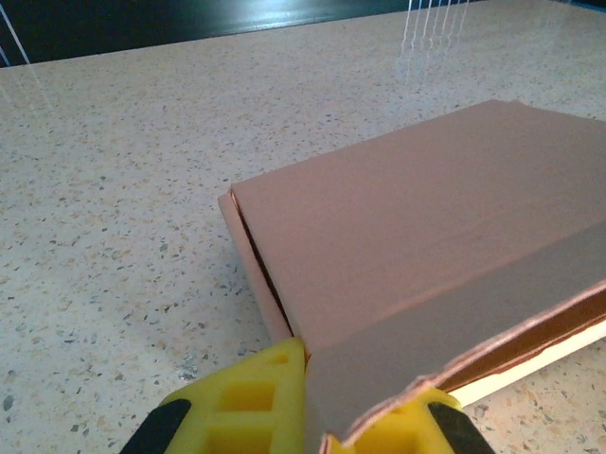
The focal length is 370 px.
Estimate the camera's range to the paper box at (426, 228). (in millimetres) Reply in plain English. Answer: The depth of the paper box at (426, 228) is 113 millimetres.
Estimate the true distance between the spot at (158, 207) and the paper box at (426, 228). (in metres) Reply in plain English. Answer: distance from the spot at (158, 207) to the paper box at (426, 228) is roughly 0.16 metres
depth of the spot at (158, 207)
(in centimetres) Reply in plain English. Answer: The camera sees the spot at (158, 207) at a depth of 21 centimetres.
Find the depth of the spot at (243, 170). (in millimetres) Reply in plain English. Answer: In camera coordinates, the spot at (243, 170) has a depth of 240 millimetres.
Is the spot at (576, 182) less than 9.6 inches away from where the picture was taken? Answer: yes
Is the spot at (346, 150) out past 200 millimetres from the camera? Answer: no
